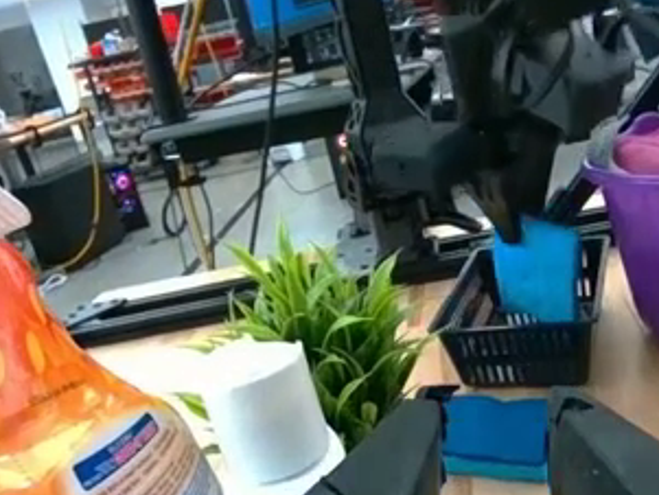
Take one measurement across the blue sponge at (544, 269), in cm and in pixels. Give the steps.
Physical span ~ 6.0 cm
Opposite edges: (495, 269), (579, 269)
Span in the image = 579 - 495 = 84 px
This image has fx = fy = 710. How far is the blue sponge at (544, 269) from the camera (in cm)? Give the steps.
Distance = focal length * physical span / span in the image = 710 * 6.0 / 84 = 50.7 cm
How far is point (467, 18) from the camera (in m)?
0.402
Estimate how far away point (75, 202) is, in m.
4.118
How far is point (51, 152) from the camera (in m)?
4.464
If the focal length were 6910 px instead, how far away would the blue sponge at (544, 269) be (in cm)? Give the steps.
Distance = focal length * physical span / span in the image = 6910 * 6.0 / 84 = 493.6 cm
